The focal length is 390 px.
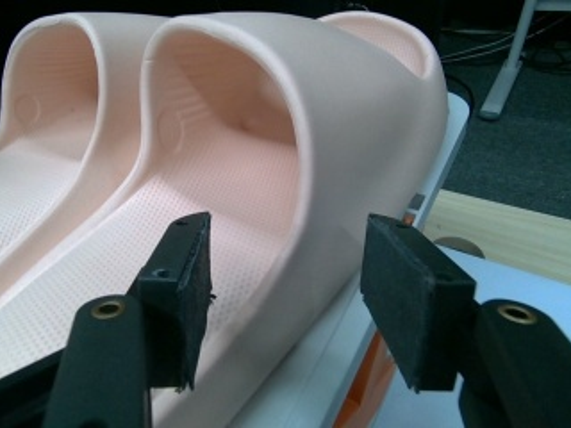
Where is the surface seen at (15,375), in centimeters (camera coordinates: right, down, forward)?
(-4.3, 2.6, 5.8)

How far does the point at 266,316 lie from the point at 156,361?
0.152ft

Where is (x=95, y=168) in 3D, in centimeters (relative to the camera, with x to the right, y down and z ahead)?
(-8.5, -2.0, 16.6)

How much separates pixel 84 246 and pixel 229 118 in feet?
0.30

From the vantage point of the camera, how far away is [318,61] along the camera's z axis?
126mm

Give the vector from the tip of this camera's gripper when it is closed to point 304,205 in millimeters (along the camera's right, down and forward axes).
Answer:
(7, -9, 3)

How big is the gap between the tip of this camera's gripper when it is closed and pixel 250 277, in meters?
0.02

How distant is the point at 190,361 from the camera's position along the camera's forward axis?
0.243 ft

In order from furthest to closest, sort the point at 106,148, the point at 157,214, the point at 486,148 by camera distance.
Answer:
the point at 486,148
the point at 106,148
the point at 157,214

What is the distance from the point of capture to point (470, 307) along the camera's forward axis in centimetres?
7.2

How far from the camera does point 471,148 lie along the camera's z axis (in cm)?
144.9

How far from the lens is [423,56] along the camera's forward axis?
18.2 cm

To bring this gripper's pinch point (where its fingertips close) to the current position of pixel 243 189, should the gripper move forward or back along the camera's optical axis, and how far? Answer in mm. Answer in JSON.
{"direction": "forward", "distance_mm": 46}

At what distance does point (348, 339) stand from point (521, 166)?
144.9 cm

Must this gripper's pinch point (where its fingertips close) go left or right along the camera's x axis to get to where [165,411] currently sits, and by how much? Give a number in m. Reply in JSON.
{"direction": "left", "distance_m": 0.026}

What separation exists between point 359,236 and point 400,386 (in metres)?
0.19

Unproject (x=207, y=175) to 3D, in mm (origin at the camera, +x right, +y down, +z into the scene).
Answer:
(-33, -16, 163)

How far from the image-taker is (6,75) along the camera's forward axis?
0.19 meters

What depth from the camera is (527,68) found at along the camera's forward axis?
1.73 metres

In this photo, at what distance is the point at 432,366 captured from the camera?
0.07 m

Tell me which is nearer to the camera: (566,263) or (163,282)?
(163,282)

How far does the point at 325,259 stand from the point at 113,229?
0.261ft

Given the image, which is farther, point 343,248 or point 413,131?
point 413,131

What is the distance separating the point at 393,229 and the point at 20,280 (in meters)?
0.13

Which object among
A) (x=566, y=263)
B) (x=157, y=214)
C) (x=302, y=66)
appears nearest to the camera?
(x=302, y=66)

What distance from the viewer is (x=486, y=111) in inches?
60.14

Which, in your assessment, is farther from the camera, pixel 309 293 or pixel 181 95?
pixel 181 95
